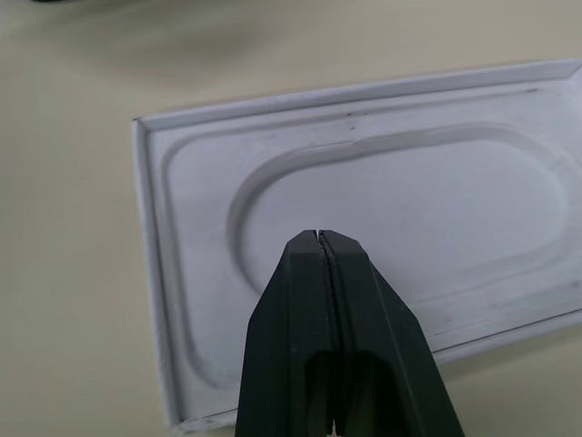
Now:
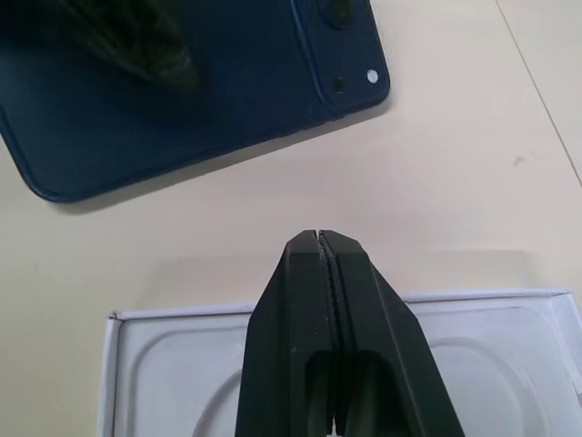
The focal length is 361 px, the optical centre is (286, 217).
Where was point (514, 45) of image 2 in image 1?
out of view
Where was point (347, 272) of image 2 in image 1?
on the gripper
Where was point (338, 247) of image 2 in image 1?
on the gripper
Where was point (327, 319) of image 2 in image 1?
on the gripper
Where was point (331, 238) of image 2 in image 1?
on the gripper
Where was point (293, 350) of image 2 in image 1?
on the gripper
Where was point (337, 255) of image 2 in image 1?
on the gripper
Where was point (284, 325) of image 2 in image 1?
on the gripper
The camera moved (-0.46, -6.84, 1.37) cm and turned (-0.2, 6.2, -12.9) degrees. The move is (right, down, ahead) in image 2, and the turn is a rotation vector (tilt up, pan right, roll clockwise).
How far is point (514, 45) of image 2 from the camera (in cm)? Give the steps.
Same point in image 1: out of view, so can't triangulate
Depth by eye ~ 24.1 cm
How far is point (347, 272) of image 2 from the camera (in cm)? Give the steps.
Same point in image 1: it moves with the camera, so can't triangulate
Depth by eye ~ 7.1 cm
